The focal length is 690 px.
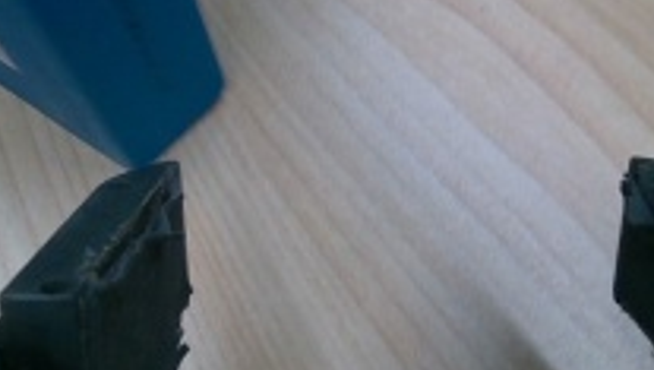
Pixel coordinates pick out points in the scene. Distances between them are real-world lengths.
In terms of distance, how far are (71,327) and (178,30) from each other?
0.263ft

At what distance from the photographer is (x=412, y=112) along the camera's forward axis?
148 mm

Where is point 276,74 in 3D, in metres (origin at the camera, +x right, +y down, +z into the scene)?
(-0.011, -0.025, 0.155)

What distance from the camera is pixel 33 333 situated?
0.064 m

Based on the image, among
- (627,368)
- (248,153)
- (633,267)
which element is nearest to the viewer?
(633,267)

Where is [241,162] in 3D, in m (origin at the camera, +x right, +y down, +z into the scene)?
(-0.018, -0.005, 0.143)

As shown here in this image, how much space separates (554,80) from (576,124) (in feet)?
0.040

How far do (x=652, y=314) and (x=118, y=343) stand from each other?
0.208ft

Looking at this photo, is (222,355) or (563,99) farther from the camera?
(563,99)

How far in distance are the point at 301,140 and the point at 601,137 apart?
63mm

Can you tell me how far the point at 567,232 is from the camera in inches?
5.23

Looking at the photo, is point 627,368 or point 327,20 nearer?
point 627,368

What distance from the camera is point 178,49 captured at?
0.133m

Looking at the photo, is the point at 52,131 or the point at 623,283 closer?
the point at 623,283

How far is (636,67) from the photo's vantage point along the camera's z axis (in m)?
0.152

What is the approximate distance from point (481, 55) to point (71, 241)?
11.0cm

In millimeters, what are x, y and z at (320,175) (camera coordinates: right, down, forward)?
(-1, -2, 141)

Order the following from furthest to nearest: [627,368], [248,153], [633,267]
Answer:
[248,153] → [627,368] → [633,267]

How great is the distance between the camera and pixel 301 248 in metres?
0.133

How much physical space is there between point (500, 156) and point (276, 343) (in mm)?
59

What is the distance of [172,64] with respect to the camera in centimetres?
13.4

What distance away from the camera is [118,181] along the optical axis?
87 mm

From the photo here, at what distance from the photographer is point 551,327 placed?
0.124m
